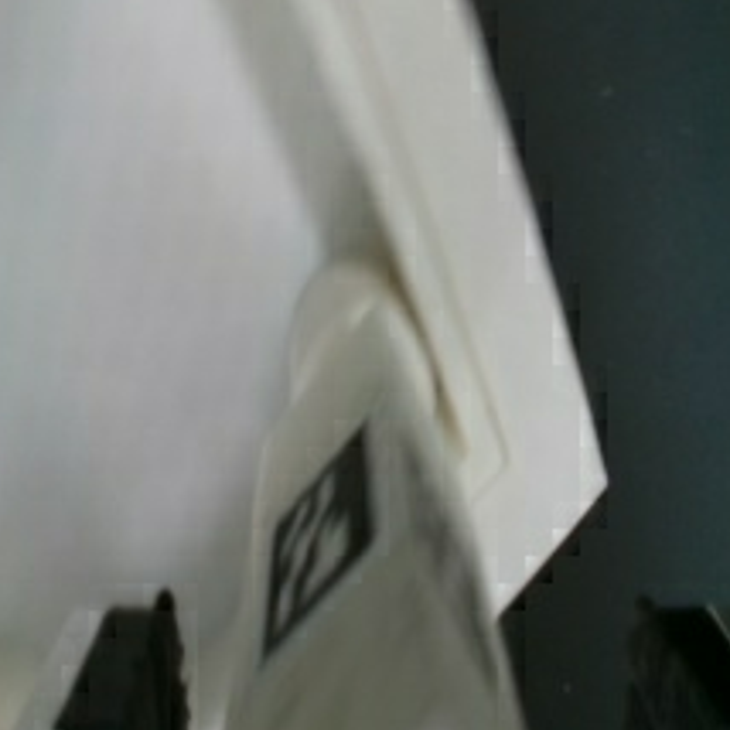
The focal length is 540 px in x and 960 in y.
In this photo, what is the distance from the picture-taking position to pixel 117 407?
0.142 metres

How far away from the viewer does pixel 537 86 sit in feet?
0.481

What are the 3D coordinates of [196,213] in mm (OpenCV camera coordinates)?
(-43, -22, 136)

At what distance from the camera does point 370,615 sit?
6.9 cm

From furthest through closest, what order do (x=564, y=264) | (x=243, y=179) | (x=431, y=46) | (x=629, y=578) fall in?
(x=629, y=578) → (x=564, y=264) → (x=243, y=179) → (x=431, y=46)

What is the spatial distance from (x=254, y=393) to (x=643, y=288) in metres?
0.117

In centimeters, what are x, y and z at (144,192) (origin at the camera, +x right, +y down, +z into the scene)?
(-5.4, -2.4, 13.4)

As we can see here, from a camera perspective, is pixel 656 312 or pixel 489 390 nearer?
pixel 489 390

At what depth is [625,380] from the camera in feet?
0.551

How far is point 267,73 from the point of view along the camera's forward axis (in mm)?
133

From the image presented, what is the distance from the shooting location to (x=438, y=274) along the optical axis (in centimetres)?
12.1

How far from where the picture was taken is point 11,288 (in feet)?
0.435

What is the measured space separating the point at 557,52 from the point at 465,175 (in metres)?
0.047

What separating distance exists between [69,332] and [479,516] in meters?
0.106

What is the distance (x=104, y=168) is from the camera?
13.1 centimetres

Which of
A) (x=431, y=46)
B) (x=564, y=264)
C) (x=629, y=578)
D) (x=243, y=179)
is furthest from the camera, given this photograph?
(x=629, y=578)

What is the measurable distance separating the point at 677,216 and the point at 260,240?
12.2 centimetres

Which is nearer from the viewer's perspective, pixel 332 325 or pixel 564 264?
pixel 332 325

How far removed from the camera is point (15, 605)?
14.7cm

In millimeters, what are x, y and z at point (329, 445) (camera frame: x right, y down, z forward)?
(-6, 8, 93)

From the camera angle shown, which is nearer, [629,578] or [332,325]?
[332,325]

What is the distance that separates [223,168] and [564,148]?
0.305 feet

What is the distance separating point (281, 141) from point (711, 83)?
0.404 feet
